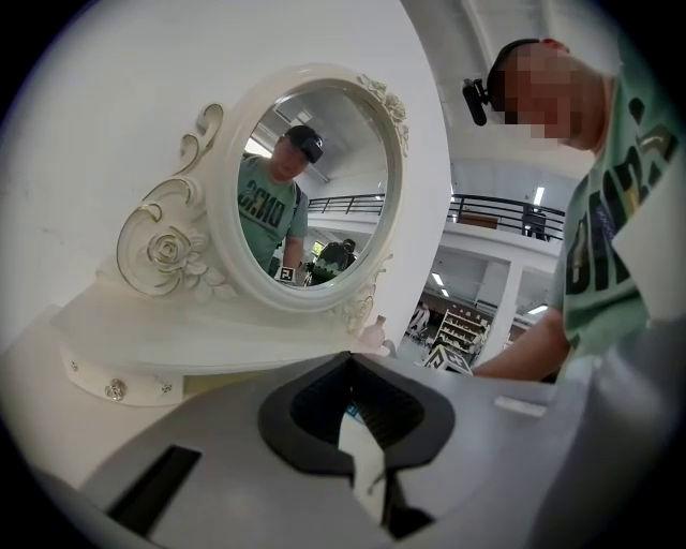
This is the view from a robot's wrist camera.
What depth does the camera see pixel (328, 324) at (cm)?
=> Its depth is about 46.5 centimeters.
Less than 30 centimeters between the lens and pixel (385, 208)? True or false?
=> False
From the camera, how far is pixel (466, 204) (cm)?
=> Roughly 296.6 centimeters from the viewpoint.
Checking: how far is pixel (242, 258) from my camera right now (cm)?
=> Looks like 24.8 centimeters.
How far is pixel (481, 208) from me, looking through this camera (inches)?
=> Pixel (481, 208) sits about 111.8 inches away.
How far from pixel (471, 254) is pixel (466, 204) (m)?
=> About 1.259 meters apart.
